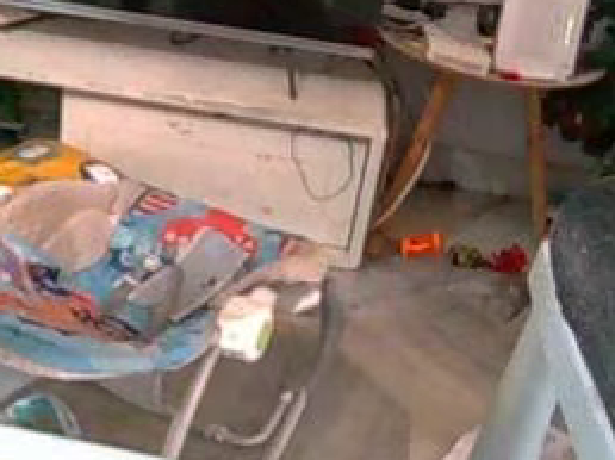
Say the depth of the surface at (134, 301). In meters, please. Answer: 1.359m
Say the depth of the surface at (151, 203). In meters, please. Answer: 1.504m
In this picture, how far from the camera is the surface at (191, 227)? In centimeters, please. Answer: 145.6cm
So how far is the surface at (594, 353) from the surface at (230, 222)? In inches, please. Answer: 54.1in
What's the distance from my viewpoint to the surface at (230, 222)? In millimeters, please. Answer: 1471mm
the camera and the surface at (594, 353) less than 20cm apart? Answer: Yes
